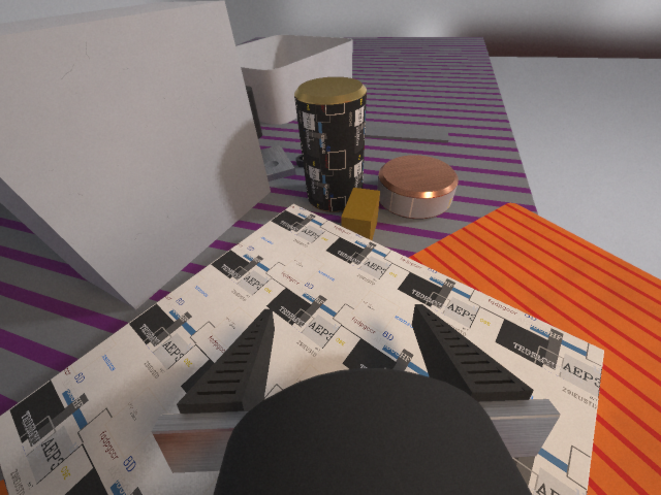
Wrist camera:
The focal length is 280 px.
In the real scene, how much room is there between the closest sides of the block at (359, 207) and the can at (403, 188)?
~1.9 cm.
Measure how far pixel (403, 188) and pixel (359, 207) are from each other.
~6.0 cm.
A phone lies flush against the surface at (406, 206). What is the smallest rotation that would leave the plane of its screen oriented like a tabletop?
~90°.
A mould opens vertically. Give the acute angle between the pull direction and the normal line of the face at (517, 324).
~0°.
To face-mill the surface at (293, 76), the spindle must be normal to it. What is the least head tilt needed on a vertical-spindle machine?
~90°.
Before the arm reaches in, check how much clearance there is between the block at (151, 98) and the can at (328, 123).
~5.1 cm.
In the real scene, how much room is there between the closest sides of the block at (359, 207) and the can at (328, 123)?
~1.2 cm.
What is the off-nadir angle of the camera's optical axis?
~44°.
